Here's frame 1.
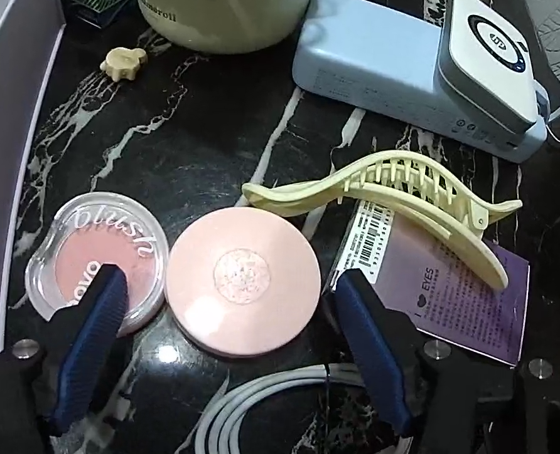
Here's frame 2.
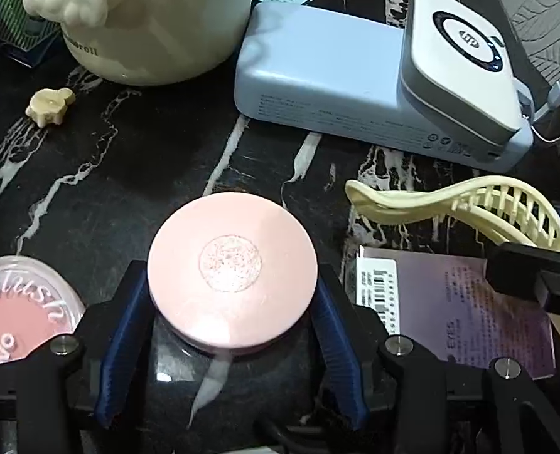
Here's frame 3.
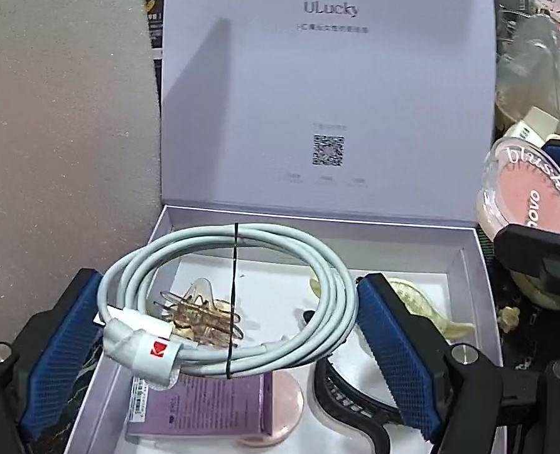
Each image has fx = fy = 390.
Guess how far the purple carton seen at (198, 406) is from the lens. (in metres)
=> 0.193
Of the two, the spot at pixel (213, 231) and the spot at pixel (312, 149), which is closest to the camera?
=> spot at pixel (213, 231)
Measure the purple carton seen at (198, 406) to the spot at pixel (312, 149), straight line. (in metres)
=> 0.168
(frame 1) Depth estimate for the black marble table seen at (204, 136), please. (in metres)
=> 0.167
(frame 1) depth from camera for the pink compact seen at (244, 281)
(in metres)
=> 0.120
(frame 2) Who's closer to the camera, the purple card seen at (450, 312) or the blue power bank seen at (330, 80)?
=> purple card
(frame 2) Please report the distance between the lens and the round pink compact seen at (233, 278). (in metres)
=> 0.109
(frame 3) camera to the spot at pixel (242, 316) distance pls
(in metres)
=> 0.270
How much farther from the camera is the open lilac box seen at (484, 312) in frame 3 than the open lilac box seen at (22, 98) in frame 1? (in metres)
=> 0.081
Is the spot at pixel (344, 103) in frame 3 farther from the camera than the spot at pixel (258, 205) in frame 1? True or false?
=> true
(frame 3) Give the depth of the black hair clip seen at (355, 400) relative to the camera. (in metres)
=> 0.213
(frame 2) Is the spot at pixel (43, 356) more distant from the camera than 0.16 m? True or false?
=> false
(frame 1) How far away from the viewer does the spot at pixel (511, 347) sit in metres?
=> 0.134
